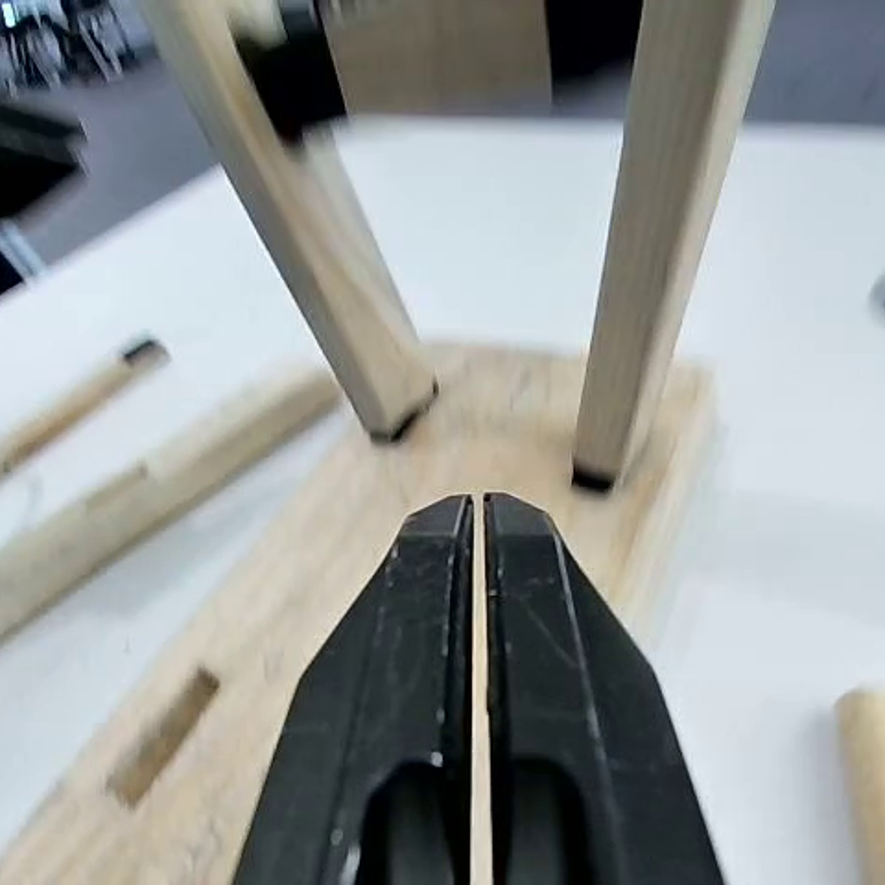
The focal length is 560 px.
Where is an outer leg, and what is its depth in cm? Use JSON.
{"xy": [325, 249], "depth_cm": 19.0}
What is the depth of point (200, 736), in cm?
16.5
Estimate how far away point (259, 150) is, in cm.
17.0
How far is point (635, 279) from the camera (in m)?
0.140
